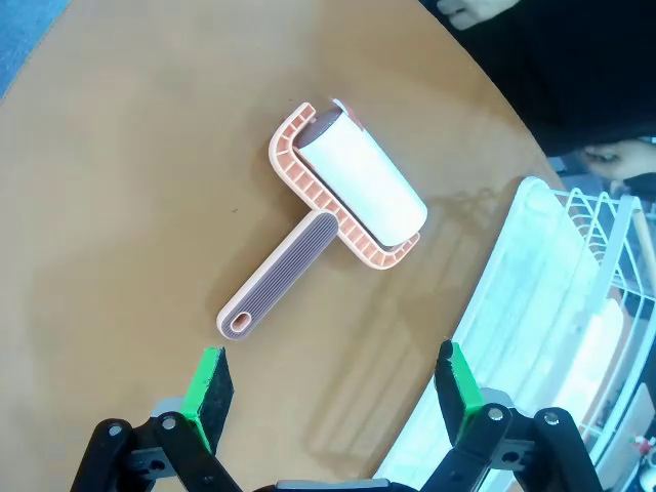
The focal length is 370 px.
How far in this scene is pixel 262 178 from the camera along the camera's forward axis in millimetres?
254

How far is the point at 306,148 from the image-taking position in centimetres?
22.9

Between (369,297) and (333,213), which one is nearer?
(333,213)

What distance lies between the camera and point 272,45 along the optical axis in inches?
9.30

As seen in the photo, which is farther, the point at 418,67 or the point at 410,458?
the point at 410,458

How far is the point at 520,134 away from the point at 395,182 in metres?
0.238

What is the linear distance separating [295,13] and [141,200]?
0.175m

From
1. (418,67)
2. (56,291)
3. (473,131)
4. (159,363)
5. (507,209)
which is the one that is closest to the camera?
(56,291)

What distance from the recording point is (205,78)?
8.68 inches

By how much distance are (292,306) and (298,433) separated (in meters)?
0.125

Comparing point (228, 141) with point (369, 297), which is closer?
point (228, 141)

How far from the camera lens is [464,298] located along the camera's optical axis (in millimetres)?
381

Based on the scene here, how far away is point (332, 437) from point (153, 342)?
0.196 metres

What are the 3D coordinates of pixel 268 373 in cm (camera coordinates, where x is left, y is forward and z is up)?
(4.6, 28.4, -9.7)

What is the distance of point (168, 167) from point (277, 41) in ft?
0.391

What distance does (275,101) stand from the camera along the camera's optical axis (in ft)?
0.809

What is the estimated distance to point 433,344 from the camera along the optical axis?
1.213 ft

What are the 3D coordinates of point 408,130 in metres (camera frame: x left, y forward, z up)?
(-0.072, 0.306, 0.105)

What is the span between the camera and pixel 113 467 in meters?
0.074

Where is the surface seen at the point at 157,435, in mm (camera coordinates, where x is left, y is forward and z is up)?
(46, 86, -50)

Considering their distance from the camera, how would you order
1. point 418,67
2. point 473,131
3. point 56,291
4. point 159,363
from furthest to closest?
point 473,131 → point 418,67 → point 159,363 → point 56,291

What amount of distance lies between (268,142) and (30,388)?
252 mm

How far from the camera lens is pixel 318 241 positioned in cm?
25.7
